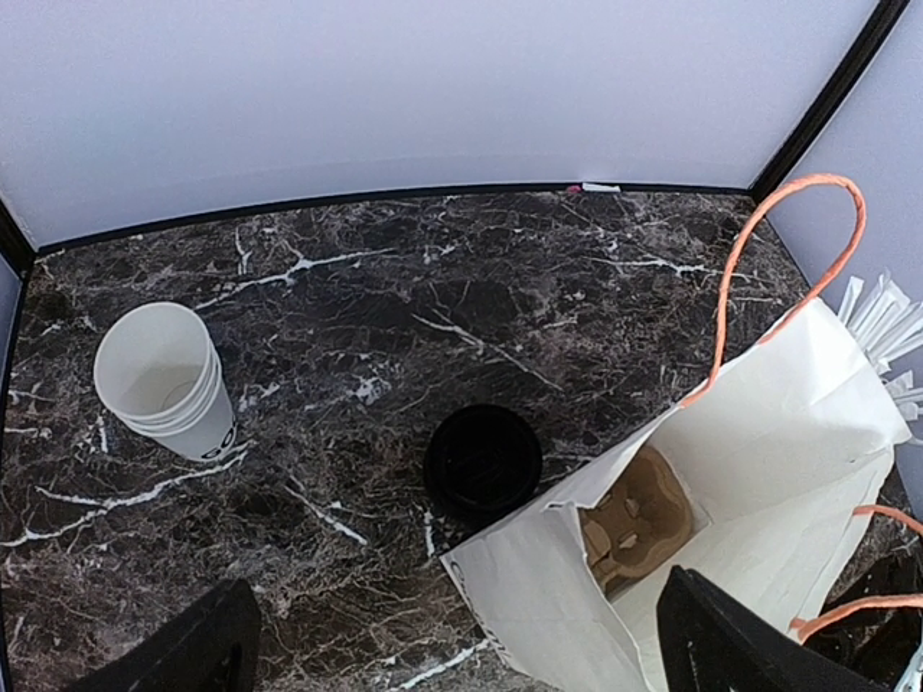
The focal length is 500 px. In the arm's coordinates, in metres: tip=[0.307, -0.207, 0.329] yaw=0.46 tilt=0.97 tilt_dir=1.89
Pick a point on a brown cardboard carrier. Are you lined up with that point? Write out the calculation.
Brown cardboard carrier: at (635, 534)
Where the gripper would land if it went straight down: (383, 613)
Offset right in the image ≈ 0.227 m
Offset up in the image ≈ 0.063 m
Image right, in the arm's axes = (cos(yaw), sin(yaw)) = (cos(0.46), sin(0.46)) = (0.896, 0.444)
Image up, in the arm's axes = (-sin(yaw), cos(yaw)) = (-0.444, 0.896)
Move = offset right * image right + offset up * image up = 0.227 * (0.896, 0.444) + 0.063 * (-0.444, 0.896) = (0.175, 0.157) m
New position = tip + move = (0.307, -0.207) + (0.175, 0.157) = (0.482, -0.050) m
Length of the move = sqrt(0.175^2 + 0.157^2) = 0.235 m
Lined up (within 0.02 m)? 0.235 >= 0.02, so no
